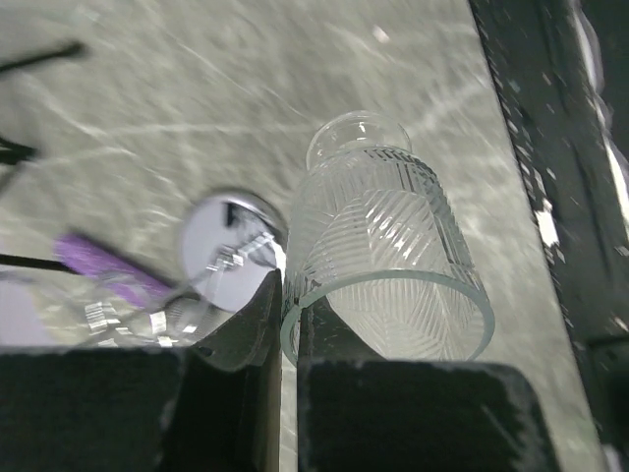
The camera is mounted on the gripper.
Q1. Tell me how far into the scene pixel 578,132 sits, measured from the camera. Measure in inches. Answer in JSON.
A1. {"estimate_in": 12.3}

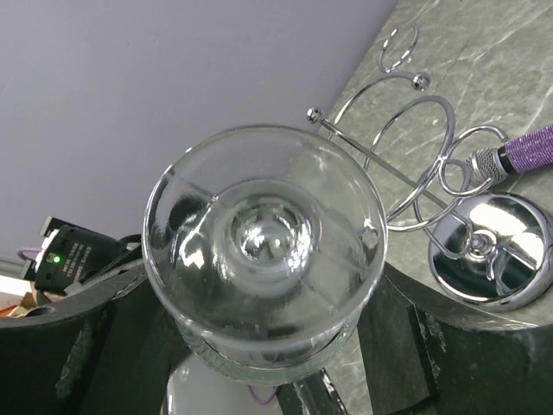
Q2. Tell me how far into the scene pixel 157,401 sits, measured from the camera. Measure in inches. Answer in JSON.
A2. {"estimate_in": 4.2}

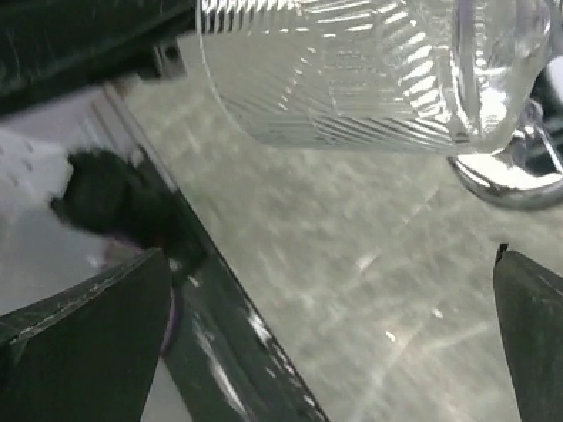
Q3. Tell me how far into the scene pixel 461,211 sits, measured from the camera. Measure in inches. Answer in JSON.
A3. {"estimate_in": 18.8}

